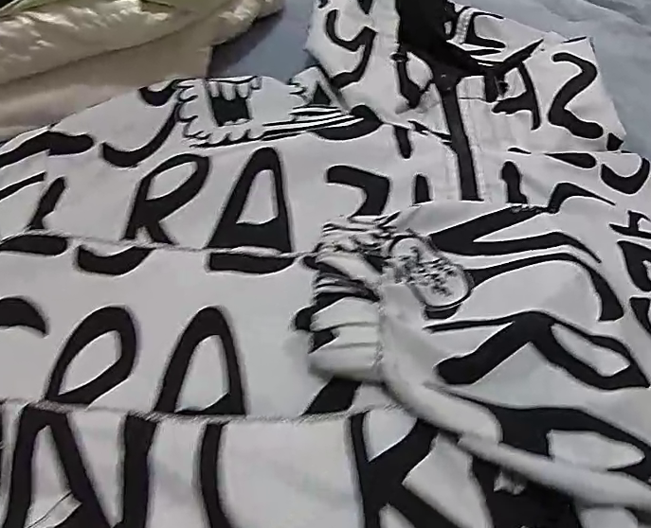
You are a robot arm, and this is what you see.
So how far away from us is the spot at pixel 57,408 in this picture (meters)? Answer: 0.21
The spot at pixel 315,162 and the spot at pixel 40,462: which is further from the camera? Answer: spot at pixel 315,162
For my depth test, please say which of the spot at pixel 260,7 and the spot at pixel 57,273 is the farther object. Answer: spot at pixel 260,7
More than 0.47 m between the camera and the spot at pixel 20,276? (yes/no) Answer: no
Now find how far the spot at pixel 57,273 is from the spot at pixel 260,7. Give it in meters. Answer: 0.33
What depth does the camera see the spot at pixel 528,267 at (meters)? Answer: 0.28
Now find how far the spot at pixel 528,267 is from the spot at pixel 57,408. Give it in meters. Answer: 0.23
